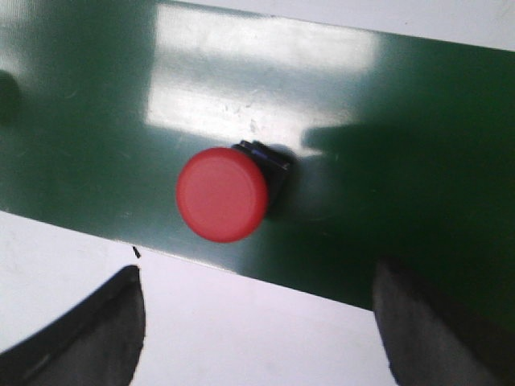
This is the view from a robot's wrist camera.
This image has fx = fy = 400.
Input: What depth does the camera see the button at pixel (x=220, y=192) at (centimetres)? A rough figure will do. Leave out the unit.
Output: 16
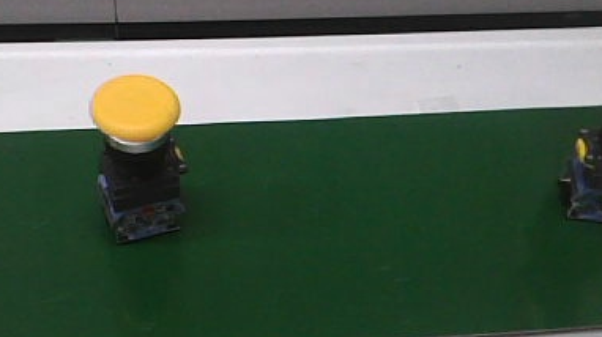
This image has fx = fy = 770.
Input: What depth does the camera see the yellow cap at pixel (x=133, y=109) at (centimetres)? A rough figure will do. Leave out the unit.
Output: 32
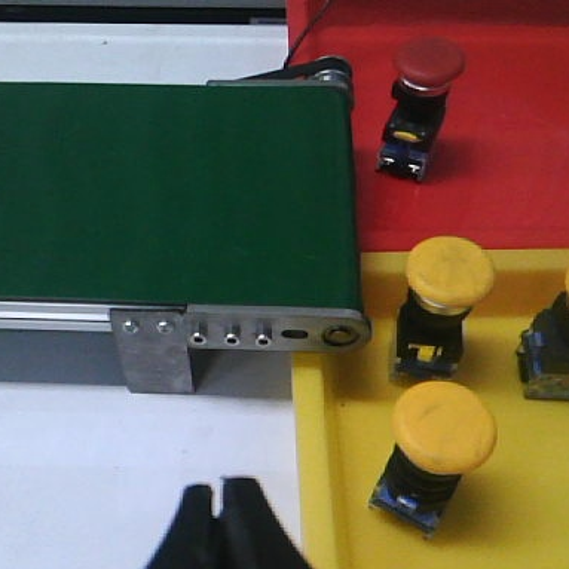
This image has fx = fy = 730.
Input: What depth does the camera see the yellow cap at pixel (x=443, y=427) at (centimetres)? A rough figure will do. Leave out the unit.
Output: 27
